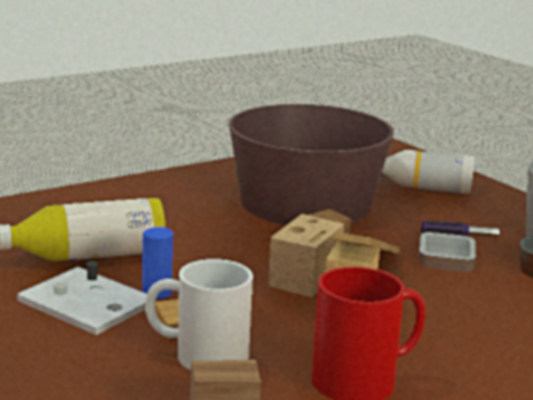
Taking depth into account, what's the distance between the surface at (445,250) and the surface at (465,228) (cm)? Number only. 6.9
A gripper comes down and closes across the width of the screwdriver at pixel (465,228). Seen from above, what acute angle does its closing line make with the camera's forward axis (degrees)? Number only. 4
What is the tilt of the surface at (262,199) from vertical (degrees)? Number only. 11
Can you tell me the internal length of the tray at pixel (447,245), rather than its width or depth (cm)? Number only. 6.3
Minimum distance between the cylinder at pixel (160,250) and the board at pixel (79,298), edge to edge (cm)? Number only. 0.6
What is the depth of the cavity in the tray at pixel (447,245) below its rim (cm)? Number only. 1.1
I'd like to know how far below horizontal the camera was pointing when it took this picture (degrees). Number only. 21
